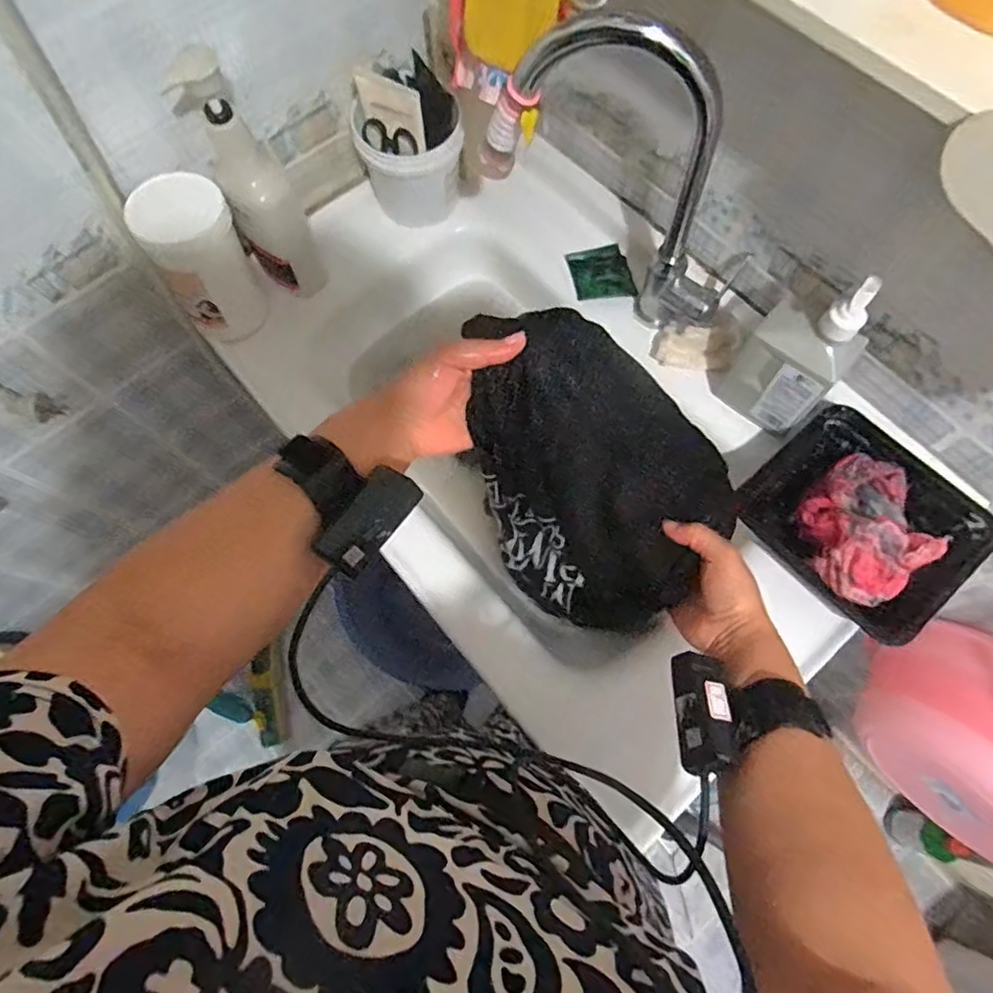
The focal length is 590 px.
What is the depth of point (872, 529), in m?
0.523
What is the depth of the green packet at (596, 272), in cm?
74.1
